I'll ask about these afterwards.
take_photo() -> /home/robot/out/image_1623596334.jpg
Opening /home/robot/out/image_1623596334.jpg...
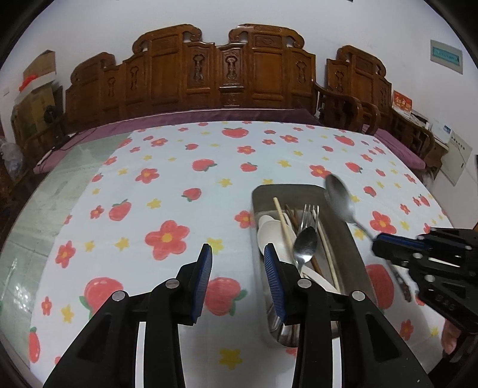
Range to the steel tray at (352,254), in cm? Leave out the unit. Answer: 18.8
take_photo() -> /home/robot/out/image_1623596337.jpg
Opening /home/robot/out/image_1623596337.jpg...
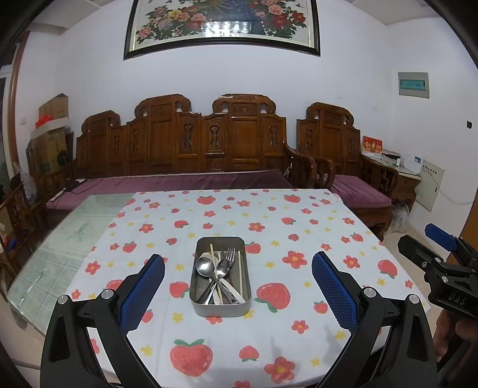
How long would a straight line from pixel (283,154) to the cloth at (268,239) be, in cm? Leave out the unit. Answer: 108.5
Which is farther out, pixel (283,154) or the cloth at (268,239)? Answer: pixel (283,154)
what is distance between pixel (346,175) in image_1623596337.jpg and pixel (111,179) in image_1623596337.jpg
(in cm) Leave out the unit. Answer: 213.5
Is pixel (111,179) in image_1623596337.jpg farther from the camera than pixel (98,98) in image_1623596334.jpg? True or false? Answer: true
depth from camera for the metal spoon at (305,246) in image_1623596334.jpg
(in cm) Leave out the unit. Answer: 20.6
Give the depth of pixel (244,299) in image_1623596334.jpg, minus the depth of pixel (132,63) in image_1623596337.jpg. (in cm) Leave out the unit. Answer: -90.8
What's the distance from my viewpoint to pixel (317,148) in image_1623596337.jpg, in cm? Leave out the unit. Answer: 148.4
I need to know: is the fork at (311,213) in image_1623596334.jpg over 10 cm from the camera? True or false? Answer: true
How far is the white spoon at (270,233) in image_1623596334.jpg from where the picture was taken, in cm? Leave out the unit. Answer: 22.5
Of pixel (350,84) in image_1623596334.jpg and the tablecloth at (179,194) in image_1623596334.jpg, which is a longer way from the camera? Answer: pixel (350,84) in image_1623596334.jpg
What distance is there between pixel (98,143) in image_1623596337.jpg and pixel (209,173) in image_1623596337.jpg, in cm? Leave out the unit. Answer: 118.7
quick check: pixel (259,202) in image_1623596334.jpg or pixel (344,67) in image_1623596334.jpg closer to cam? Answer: pixel (259,202) in image_1623596334.jpg
